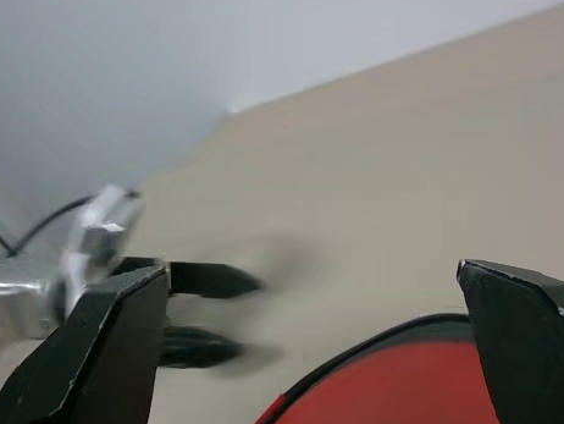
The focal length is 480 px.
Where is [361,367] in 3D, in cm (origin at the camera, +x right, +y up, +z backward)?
(4.1, -8.1, -24.9)

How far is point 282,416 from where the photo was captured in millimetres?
249

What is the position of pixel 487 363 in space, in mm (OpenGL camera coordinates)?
(39, -29, -92)

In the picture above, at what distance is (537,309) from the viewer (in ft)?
0.250

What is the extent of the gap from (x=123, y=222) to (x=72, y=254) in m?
0.043

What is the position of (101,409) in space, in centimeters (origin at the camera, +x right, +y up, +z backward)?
(-2.5, -2.8, -6.4)

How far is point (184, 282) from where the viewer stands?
0.329 m

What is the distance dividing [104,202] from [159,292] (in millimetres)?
224

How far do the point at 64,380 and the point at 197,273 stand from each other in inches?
10.79

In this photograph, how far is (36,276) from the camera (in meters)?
0.318

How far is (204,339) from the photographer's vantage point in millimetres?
312

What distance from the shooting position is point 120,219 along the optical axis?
296mm

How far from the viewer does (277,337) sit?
33.9 cm

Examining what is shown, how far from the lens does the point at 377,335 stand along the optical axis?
27.1 centimetres

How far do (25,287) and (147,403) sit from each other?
0.279 meters

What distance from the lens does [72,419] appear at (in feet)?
0.188
